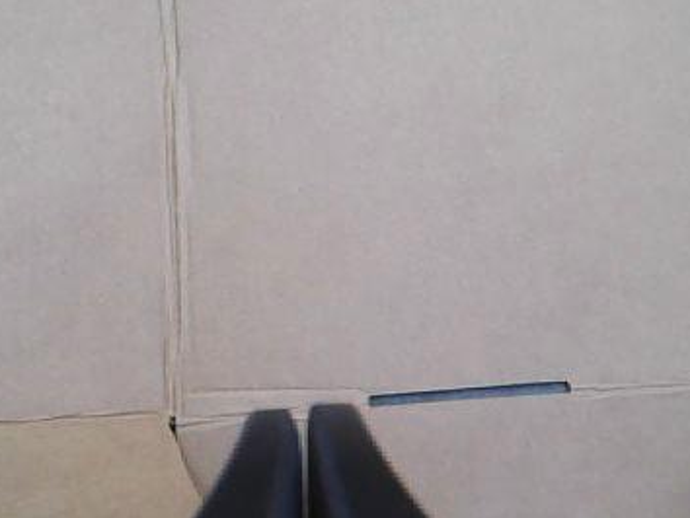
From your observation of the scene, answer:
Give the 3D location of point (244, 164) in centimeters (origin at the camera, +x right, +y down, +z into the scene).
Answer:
(-3.3, -3.1, 31.1)

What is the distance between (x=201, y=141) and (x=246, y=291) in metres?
0.054

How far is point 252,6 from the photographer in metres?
0.329

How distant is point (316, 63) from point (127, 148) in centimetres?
6.9

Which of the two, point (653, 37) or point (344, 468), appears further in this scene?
point (653, 37)

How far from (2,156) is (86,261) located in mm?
49

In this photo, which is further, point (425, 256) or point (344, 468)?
point (425, 256)

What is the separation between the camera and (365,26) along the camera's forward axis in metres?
0.324

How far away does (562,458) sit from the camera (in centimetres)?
28.2

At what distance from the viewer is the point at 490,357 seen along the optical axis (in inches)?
11.47

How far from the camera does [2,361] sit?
0.291 m

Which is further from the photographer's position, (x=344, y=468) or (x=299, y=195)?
(x=299, y=195)

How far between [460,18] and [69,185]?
5.57 inches

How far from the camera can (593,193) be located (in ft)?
0.994

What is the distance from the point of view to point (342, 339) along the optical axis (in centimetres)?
29.5

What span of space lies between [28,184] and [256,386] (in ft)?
0.333

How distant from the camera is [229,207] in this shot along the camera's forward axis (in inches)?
12.09

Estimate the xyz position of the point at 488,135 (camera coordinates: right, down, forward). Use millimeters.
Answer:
(46, -40, 310)

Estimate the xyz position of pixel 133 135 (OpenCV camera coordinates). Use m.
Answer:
(-0.070, -0.041, 0.316)

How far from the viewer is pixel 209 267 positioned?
0.989 ft

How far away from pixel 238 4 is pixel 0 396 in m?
0.152
